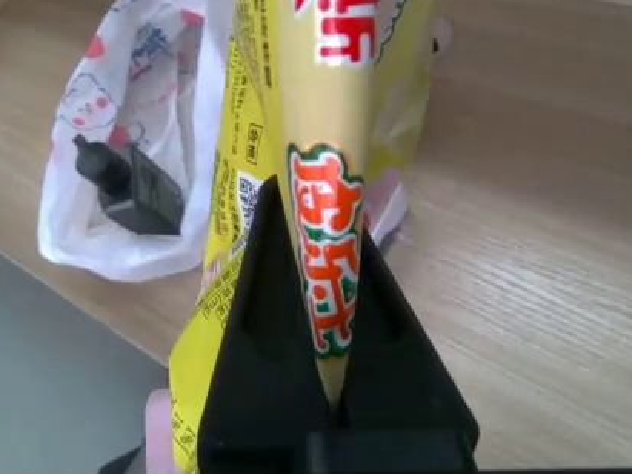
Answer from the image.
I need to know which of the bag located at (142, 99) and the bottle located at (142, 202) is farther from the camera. The bag.
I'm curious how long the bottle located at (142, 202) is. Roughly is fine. 123 mm.
